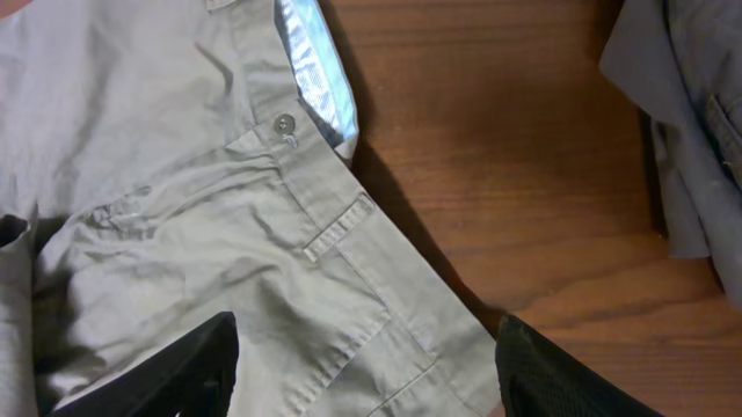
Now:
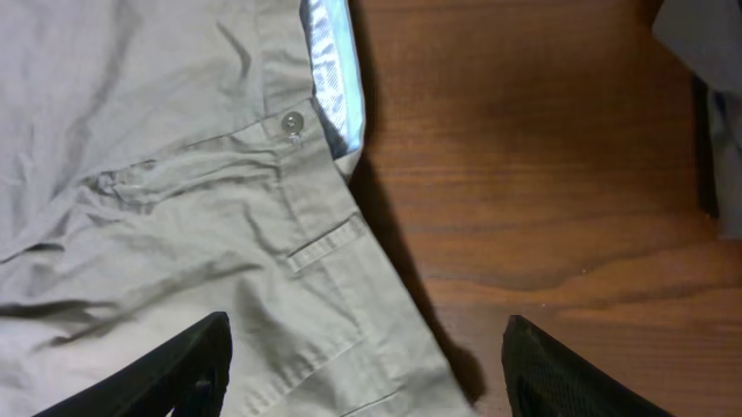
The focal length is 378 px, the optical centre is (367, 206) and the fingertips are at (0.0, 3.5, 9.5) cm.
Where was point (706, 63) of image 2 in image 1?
[646, 98]
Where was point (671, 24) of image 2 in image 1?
[616, 62]
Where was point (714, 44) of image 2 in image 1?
[652, 81]
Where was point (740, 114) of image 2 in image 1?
[678, 143]
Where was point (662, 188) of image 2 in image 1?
[618, 211]
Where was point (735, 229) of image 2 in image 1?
[684, 250]
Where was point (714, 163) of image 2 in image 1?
[661, 188]
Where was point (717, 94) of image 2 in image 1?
[658, 124]
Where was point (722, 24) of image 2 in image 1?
[656, 64]
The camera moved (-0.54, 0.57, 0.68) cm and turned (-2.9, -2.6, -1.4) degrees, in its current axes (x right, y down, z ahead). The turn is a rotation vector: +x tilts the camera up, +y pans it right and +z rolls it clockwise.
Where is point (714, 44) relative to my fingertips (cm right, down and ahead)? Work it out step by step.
Same point in image 1: (652, 81)
Lens distortion: small
Corrected for the turn = (652, 81) rotated by (2.9, 2.6, 1.4) degrees = (689, 62)
Shift in x = 689 - 714 = -25 px
Pixels from centre = 689 - 367 = 322 px
Depth = (focal length * move right - pixels from centre * move ahead) / shift = (378 * (-0.54) - 322 * 0.68) / (-25) = (-204.12 - 218.96) / (-25) = -423.08 / (-25) = 16.9 cm
Right of the camera: about 15.7 cm
Down from the camera: about -7.4 cm
Offset = (right, down, depth) - fingertips = (15.7, -7.4, 16.9) - (0.0, 3.5, 9.5) = (15.7, -10.9, 7.4) cm
Would closing now pinch that exact spot? no
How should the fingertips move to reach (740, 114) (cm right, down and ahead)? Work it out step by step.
Same point in image 1: (678, 143)
Lens distortion: small
Corrected for the turn = (678, 143) rotated by (2.9, 2.6, 1.4) degrees = (713, 128)
Shift in x = 713 - 740 = -27 px
Pixels from centre = 713 - 367 = 346 px
Depth = (focal length * move right - pixels from centre * move ahead) / shift = (378 * (-0.54) - 346 * 0.68) / (-27) = (-204.12 - 235.28) / (-27) = -439.4 / (-27) = 16.3 cm
Right of the camera: about 16.3 cm
Down from the camera: about -4.1 cm
Offset = (right, down, depth) - fingertips = (16.3, -4.1, 16.3) - (0.0, 3.5, 9.5) = (16.3, -7.6, 6.8) cm
Would closing now pinch that exact spot? no
